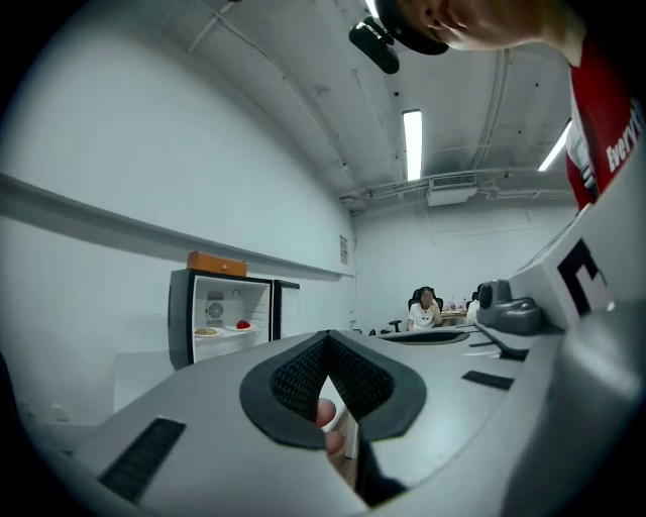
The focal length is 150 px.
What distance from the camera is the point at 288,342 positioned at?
0.089 m

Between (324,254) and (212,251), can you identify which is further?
(324,254)

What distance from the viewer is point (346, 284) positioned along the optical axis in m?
3.125

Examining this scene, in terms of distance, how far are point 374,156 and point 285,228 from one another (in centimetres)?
199.5

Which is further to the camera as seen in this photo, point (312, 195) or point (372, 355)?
point (312, 195)

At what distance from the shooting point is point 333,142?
179.2 cm

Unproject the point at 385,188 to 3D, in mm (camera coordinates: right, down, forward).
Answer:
(1266, -1443, 2917)

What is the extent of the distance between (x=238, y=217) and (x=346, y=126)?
190.6 centimetres

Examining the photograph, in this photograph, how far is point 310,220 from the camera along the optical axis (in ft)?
6.633

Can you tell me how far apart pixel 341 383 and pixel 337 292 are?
110.59 inches

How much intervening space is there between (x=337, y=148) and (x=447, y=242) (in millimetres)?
2829

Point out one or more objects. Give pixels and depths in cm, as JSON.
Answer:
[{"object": "fridge", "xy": [218, 318], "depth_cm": 67.1}]

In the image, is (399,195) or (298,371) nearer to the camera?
(298,371)

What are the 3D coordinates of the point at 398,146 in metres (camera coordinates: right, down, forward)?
(1.134, -1.703, 1.917)

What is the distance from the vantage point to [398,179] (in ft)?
8.387

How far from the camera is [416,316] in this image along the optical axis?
1739 millimetres

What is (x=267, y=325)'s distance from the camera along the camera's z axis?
720 mm

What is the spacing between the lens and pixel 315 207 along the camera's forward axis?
86.15 inches
